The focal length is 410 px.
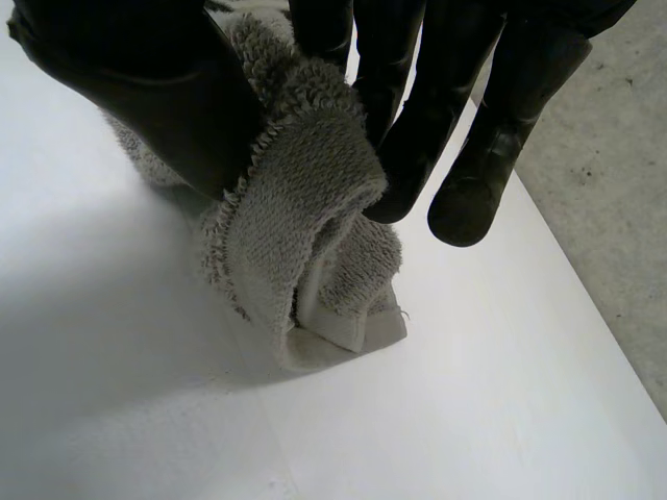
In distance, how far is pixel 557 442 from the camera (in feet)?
1.052

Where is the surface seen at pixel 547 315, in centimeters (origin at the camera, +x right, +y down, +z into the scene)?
(23.7, 7.5, 44.3)

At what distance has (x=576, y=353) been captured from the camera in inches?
17.30

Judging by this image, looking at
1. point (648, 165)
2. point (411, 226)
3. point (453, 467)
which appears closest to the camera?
point (453, 467)

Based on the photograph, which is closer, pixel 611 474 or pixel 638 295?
pixel 611 474

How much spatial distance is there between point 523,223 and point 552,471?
0.323 m

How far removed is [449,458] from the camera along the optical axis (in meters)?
0.239

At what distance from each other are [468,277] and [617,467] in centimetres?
21.9

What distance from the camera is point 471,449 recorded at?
255mm

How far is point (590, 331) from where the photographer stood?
19.86 inches

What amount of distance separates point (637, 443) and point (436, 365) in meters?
0.320

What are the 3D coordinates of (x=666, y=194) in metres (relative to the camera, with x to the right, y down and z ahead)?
(0.412, -0.064, 0.498)

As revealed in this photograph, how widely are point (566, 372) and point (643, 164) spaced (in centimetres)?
29.9

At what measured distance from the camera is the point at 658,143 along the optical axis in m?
0.495

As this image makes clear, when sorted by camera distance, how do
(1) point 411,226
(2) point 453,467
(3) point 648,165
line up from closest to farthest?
(2) point 453,467, (1) point 411,226, (3) point 648,165

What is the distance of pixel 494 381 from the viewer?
1.008ft

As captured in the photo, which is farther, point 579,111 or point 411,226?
point 579,111

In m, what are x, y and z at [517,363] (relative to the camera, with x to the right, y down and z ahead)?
(0.158, 0.098, 0.344)

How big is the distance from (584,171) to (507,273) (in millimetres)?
234

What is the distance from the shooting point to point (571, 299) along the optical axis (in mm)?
517

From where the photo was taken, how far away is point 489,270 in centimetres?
40.9

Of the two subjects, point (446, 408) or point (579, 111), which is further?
point (579, 111)

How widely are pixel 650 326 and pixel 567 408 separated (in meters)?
0.270
